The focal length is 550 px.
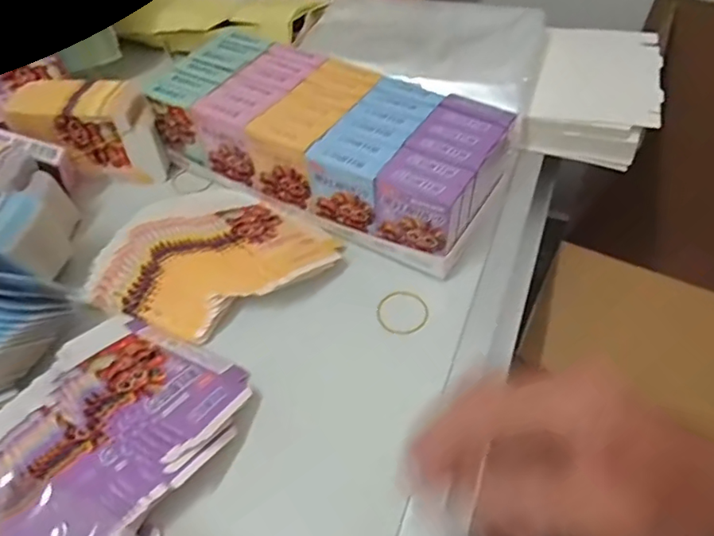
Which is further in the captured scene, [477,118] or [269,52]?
[269,52]

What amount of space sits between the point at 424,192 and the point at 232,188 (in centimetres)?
23.9

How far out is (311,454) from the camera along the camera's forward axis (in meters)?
0.389

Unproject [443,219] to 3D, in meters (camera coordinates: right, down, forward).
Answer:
(0.066, -0.037, 0.421)

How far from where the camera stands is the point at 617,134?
54.9cm

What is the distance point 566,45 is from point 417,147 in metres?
0.393

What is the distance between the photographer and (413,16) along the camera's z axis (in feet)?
2.109

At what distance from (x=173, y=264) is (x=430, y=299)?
0.224m

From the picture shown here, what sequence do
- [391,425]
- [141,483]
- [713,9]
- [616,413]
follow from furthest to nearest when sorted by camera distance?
[713,9]
[391,425]
[141,483]
[616,413]

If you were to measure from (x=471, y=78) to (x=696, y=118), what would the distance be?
1.104 feet

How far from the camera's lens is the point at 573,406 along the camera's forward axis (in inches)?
9.18

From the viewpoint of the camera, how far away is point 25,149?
51.7 cm

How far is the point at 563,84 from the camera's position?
693 millimetres

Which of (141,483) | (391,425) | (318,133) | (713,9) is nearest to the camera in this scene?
(141,483)

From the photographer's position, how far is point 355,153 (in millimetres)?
448

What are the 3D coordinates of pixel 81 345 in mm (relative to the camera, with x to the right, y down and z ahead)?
(-214, 60, 426)

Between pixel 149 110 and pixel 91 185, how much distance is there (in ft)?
0.385

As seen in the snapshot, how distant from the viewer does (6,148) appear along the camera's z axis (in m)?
0.508

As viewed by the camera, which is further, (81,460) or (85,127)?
(85,127)

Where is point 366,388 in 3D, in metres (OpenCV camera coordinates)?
(0.008, 0.094, 0.429)

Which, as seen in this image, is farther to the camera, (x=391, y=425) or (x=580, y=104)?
(x=580, y=104)

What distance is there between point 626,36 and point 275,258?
51.8 centimetres

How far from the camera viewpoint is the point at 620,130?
0.545m
